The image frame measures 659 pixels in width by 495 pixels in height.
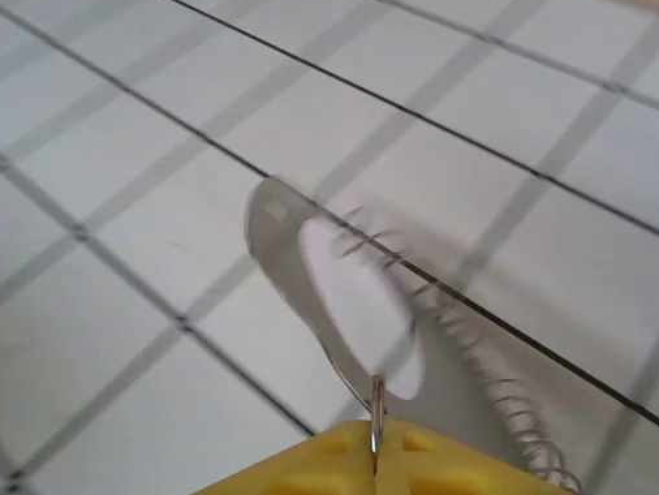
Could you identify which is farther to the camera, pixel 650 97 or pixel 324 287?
pixel 650 97

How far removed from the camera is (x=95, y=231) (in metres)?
0.32

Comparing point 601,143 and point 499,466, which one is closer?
point 499,466

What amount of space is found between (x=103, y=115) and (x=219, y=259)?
16.8cm

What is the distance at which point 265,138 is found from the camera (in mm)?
349

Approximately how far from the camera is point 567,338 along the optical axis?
24.3 centimetres

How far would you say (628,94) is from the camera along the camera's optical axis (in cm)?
33.4

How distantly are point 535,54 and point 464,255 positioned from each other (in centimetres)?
18.9

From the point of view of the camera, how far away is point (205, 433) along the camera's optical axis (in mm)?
240

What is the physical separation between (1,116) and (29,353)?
0.21m

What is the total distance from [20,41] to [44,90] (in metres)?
0.08

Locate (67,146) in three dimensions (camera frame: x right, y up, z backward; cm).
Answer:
(-18.1, 7.0, -36.7)

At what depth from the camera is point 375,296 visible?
27.0cm

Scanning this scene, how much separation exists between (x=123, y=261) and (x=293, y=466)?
0.847 feet

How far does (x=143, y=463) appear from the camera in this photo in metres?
0.23

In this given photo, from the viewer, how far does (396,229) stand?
0.961 ft

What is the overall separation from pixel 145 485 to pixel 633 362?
9.10 inches

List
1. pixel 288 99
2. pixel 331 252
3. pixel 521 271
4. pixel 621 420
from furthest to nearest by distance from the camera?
pixel 288 99 > pixel 331 252 > pixel 521 271 > pixel 621 420

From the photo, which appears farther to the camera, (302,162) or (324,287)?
(302,162)

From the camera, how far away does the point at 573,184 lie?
0.974 ft

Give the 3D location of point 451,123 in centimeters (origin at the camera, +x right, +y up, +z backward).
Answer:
(8.1, 8.2, -33.7)

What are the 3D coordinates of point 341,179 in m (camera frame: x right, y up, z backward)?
(0.008, 0.042, -0.320)

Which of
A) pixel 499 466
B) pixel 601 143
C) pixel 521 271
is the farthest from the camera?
pixel 601 143
